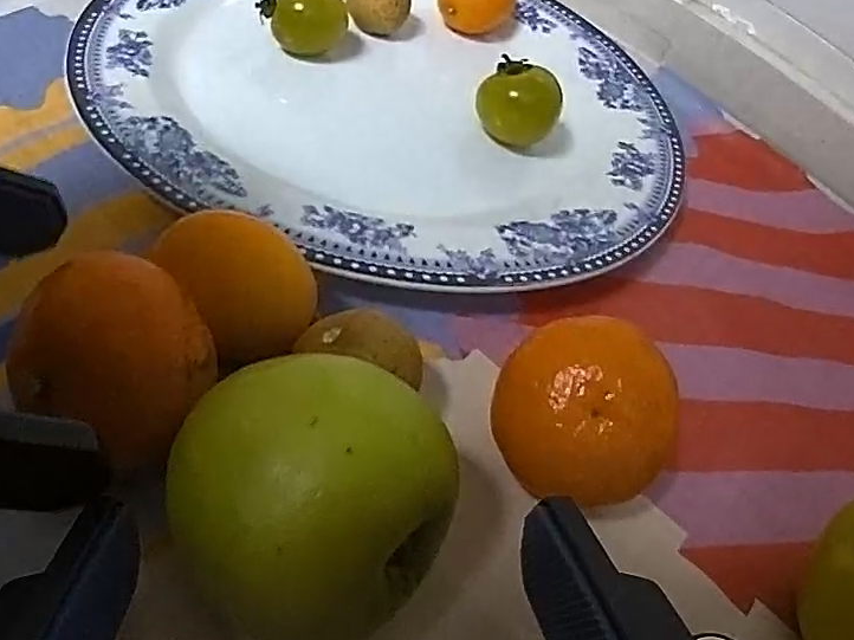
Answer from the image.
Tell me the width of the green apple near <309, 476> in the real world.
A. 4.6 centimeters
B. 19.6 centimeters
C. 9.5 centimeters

A

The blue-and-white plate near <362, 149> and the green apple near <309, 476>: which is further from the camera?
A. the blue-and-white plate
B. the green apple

A

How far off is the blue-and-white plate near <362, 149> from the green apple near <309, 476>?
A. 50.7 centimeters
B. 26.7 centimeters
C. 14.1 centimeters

C

